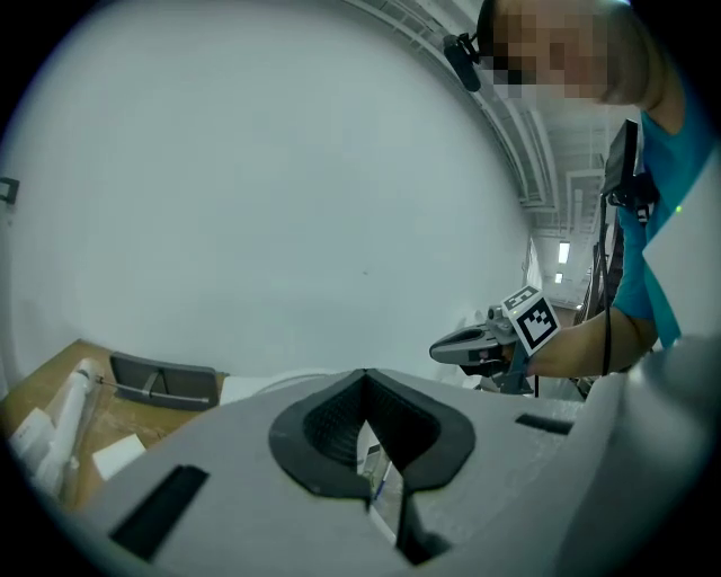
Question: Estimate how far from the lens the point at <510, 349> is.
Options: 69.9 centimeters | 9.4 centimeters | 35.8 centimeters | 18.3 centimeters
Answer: 18.3 centimeters

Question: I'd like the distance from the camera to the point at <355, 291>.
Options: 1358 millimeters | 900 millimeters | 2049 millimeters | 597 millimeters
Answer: 597 millimeters

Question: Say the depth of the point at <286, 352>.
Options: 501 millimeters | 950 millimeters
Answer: 501 millimeters

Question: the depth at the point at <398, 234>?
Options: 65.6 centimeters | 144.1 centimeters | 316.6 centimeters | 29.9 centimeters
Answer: 65.6 centimeters

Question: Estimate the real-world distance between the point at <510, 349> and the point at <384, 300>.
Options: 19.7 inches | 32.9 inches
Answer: 19.7 inches

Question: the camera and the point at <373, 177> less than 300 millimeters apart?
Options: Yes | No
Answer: No

